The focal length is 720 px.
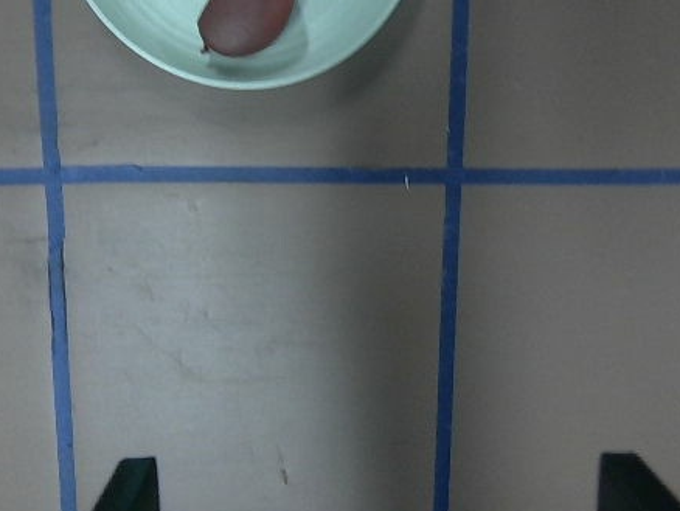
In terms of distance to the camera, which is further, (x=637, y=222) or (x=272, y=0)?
(x=637, y=222)

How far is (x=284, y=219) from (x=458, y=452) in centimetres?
18.6

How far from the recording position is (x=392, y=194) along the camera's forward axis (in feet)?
1.412

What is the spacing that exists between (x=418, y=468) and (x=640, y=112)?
0.848ft

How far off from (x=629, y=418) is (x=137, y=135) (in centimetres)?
35.3

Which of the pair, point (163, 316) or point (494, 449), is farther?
point (494, 449)

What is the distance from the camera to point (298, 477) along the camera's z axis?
463mm

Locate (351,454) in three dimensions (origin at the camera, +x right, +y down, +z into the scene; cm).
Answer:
(0.7, 12.5, 46.2)

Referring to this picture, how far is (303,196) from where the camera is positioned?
427 millimetres

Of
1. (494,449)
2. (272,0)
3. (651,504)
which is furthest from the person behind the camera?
(494,449)

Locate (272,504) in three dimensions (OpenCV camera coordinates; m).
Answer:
(-0.043, 0.157, 0.465)

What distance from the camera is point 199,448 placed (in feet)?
1.492

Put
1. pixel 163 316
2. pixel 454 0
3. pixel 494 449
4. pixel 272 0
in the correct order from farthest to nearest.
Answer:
pixel 494 449, pixel 163 316, pixel 454 0, pixel 272 0

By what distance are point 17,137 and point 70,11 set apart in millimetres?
79

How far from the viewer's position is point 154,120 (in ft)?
1.356

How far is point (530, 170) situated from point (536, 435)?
0.556 ft

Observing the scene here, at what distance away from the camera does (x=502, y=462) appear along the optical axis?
0.470m

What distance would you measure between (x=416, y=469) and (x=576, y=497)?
4.19 inches

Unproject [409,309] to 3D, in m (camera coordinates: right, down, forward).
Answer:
(0.042, 0.033, 0.446)

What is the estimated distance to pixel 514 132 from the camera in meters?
0.428

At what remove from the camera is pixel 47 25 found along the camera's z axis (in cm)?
39.8

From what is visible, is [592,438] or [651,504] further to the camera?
[592,438]

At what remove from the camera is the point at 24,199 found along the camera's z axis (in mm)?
417
